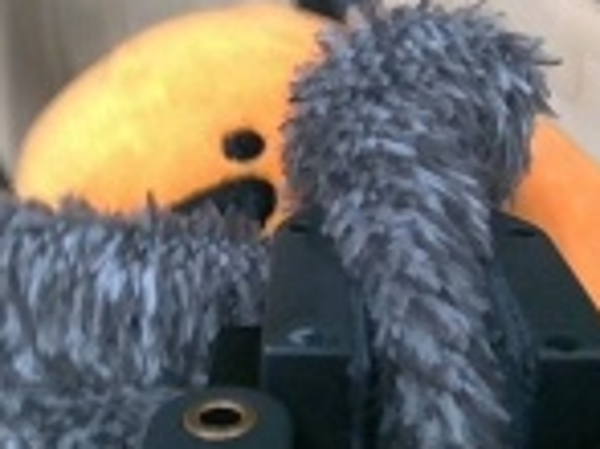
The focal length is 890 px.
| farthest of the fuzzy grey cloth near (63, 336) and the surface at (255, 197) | the surface at (255, 197) |
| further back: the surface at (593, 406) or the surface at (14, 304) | the surface at (14, 304) |
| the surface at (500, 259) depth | 8.8 centimeters |
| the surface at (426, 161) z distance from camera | 9.2 centimeters |
